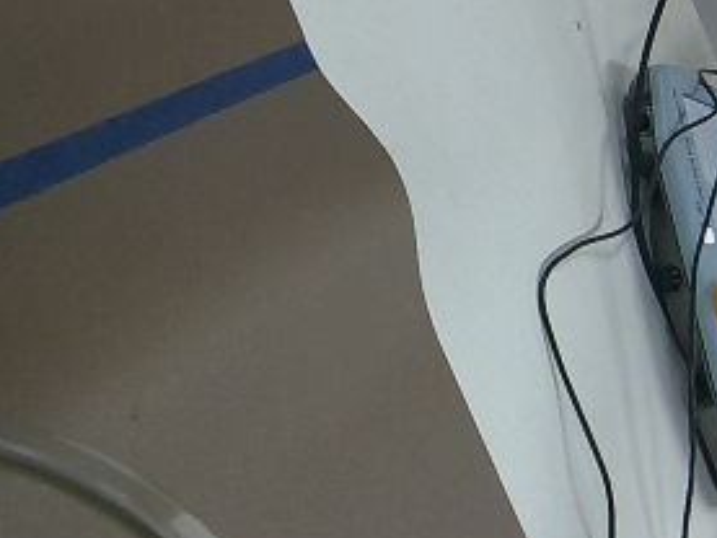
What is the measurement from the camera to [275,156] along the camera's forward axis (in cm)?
34.6

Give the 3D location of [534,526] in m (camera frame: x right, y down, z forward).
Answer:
(0.086, 0.127, 0.612)

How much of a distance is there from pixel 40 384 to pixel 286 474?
0.081 m

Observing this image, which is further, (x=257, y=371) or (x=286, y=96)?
(x=286, y=96)

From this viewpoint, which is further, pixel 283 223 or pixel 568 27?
pixel 568 27

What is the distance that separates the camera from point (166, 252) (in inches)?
11.91

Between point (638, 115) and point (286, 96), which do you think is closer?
point (286, 96)

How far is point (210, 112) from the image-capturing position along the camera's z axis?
1.081 feet

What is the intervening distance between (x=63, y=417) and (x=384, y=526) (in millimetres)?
115

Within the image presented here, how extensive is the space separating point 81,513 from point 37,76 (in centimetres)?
10.3

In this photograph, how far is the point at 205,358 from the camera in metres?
0.305

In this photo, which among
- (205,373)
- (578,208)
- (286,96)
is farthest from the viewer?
(578,208)

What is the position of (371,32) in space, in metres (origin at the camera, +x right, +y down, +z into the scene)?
(0.006, -0.120, 0.607)

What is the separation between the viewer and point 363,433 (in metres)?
0.349

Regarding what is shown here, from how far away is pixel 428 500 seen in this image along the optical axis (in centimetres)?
36.4

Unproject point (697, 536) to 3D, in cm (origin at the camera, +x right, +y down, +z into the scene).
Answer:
(20.2, 16.1, 75.5)

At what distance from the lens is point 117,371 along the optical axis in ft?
0.921

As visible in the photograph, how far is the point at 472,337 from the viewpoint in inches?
24.05

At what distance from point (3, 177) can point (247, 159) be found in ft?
0.278

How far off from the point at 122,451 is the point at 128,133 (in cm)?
8.1

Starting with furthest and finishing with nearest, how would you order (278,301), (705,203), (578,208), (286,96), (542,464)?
1. (705,203)
2. (578,208)
3. (542,464)
4. (286,96)
5. (278,301)

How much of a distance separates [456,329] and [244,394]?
11.78 inches

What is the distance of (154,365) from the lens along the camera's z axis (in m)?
0.290
